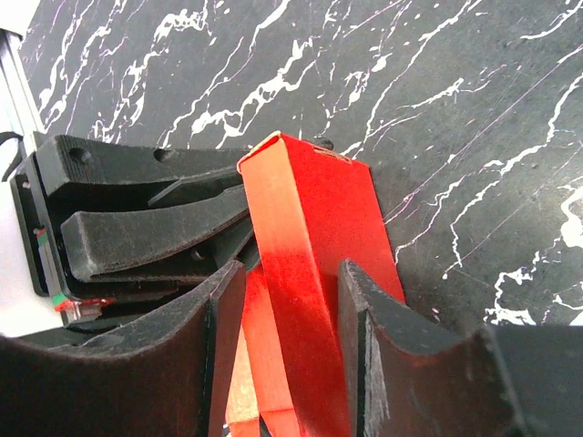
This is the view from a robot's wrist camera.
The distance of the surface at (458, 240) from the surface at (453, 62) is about 9.1 centimetres.
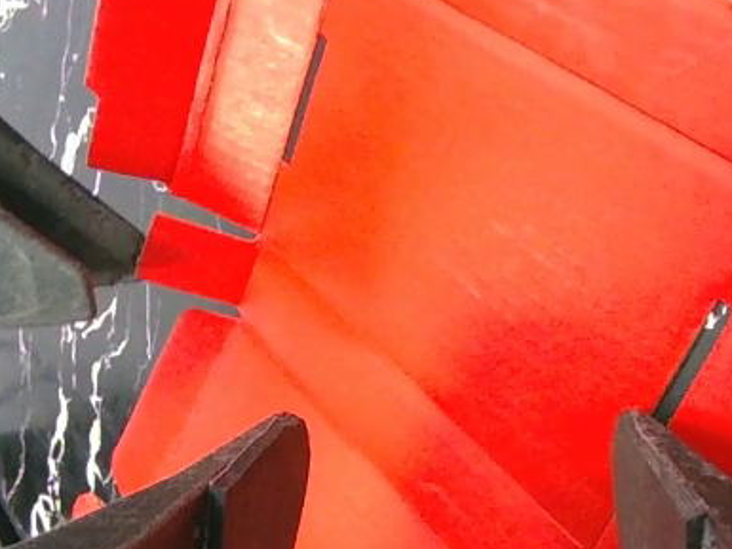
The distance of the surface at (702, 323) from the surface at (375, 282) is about 8.4 centimetres.
